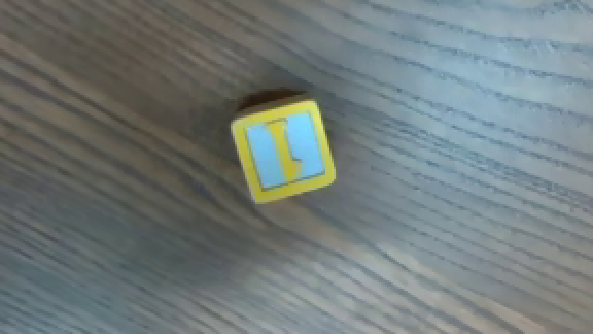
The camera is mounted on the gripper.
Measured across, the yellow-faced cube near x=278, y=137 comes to 3 centimetres.
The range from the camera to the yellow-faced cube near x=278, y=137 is 22 centimetres.
